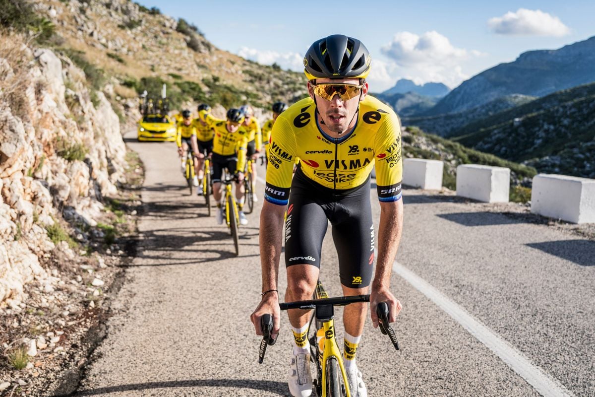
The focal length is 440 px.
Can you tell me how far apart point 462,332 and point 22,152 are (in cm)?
551

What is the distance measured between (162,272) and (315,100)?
4.07 meters

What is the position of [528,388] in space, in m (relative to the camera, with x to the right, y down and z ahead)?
(1.61, 1.33, 3.07)

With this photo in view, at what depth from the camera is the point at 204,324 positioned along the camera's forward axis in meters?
4.29

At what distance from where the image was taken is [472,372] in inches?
130

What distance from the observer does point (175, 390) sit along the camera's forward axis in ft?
10.5

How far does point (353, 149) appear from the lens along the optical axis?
2832 mm

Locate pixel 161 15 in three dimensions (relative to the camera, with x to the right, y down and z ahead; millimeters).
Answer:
(-23770, -32026, 77000)

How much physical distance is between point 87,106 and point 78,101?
0.82 meters

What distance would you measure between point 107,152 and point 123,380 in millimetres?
10551

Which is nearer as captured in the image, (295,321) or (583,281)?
(295,321)

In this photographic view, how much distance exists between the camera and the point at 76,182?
7789mm

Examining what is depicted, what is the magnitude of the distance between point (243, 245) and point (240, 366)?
363 centimetres

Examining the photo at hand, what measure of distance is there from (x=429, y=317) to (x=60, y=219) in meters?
5.26

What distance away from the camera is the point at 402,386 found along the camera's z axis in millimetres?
3156

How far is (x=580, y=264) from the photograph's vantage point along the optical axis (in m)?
5.85

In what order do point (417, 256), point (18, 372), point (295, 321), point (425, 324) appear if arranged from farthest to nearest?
point (417, 256), point (425, 324), point (18, 372), point (295, 321)

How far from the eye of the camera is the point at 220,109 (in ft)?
144

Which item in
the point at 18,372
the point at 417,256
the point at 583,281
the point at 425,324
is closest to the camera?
the point at 18,372

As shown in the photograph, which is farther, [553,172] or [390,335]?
[553,172]

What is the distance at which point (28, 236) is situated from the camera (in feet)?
16.9

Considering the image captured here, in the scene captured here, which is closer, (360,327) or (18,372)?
(360,327)

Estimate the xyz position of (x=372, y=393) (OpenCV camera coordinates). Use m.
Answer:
(0.53, 1.37, 3.08)
